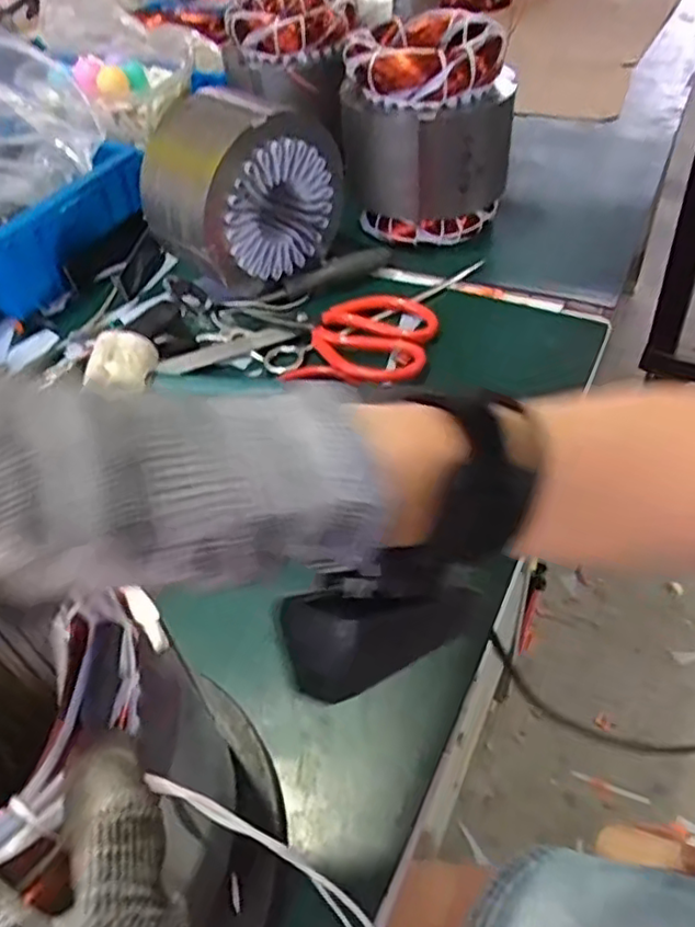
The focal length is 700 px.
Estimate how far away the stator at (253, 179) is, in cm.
60.8
